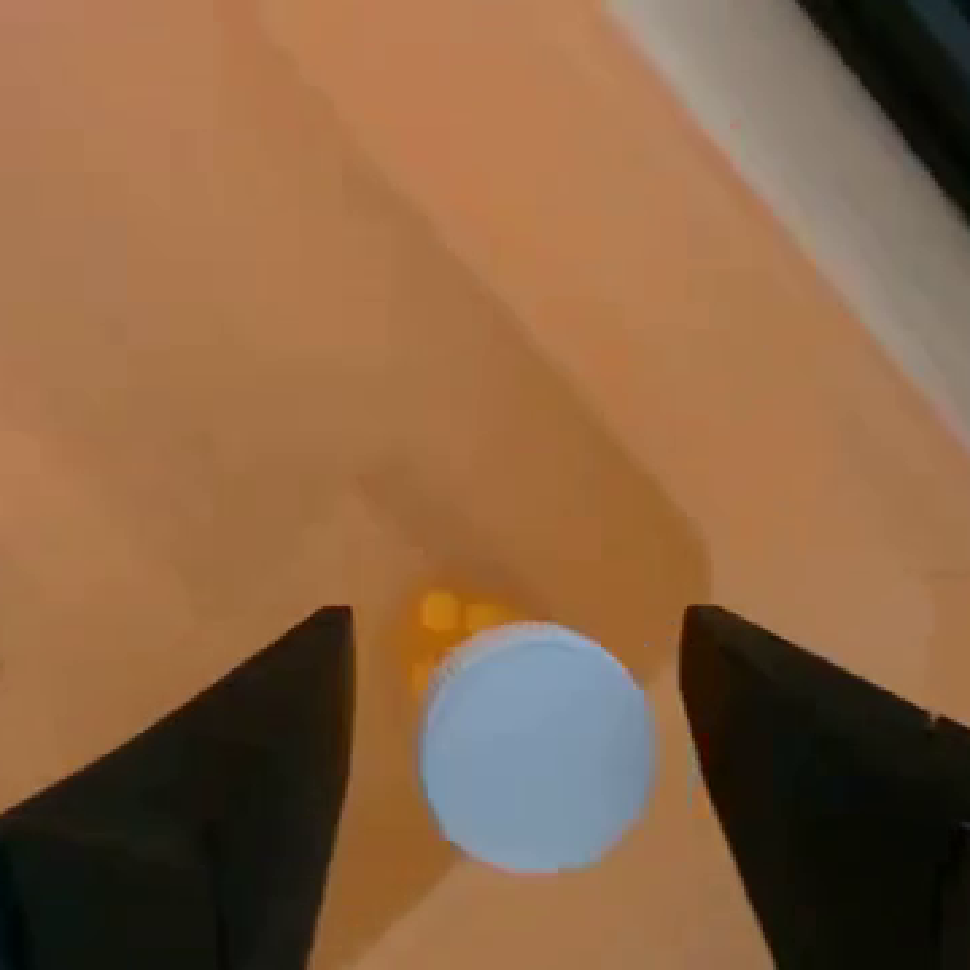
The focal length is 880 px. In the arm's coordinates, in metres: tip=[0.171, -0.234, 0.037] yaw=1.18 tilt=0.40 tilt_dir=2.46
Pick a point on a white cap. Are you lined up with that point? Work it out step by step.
White cap: pixel (540, 728)
Where the gripper would land: (517, 637)
Gap right in the picture ≈ -0.001 m
Gap up in the picture ≈ -0.007 m
Picture right, in the arm's axes = (cos(yaw), sin(yaw)) = (cos(1.18), sin(1.18)) = (0.381, 0.925)
Picture up, in the arm's axes = (-sin(yaw), cos(yaw)) = (-0.925, 0.381)
Move = gap right × picture right + gap up × picture up = -0.001 × (0.381, 0.925) + (-0.007) × (-0.925, 0.381) = (0.006, -0.004) m
Target = tip + move = (0.171, -0.234) + (0.006, -0.004) = (0.177, -0.238) m
Length of the move = √(0.006² + (-0.004)²) = 0.007 m
Lined up (within 0.02 m)? 0.007 < 0.02, so yes
